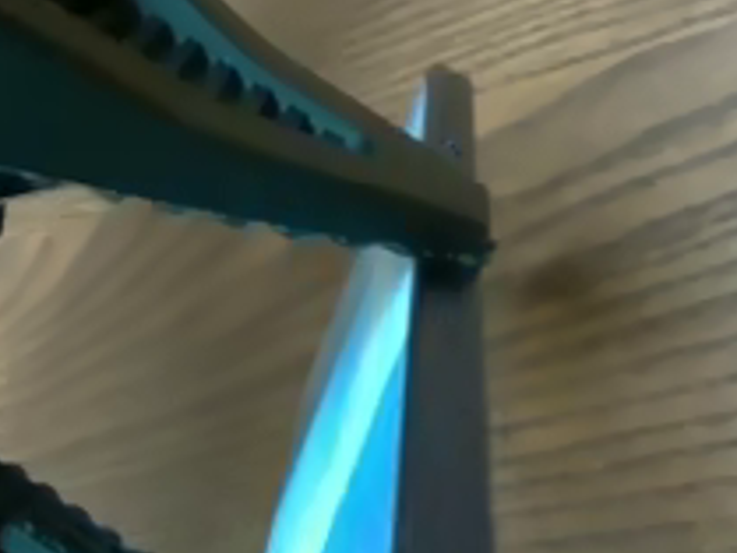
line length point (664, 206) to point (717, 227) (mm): 14
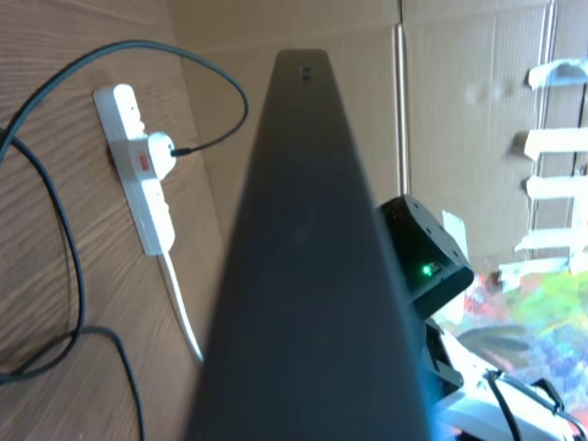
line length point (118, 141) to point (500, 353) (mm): 1138
